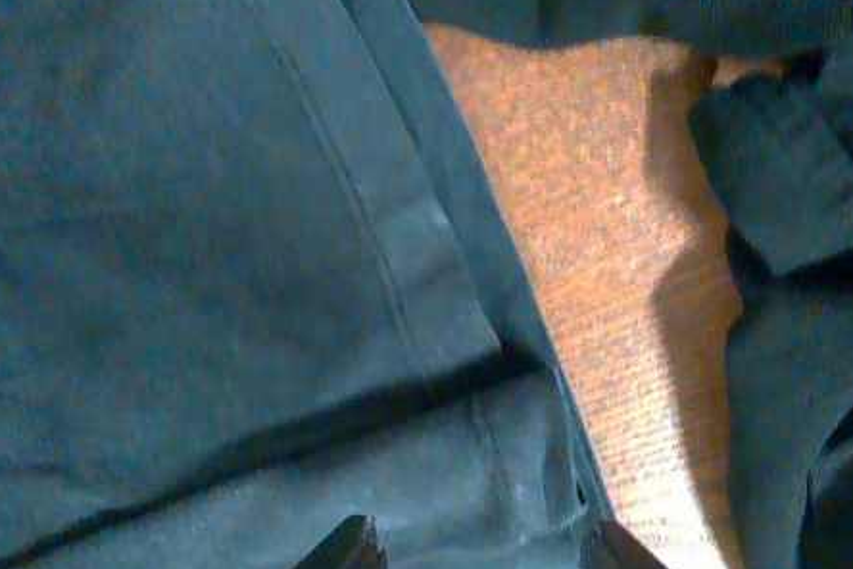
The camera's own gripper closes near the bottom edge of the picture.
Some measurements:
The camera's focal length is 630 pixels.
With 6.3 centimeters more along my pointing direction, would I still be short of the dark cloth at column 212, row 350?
yes
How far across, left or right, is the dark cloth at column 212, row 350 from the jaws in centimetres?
7.9 to the left
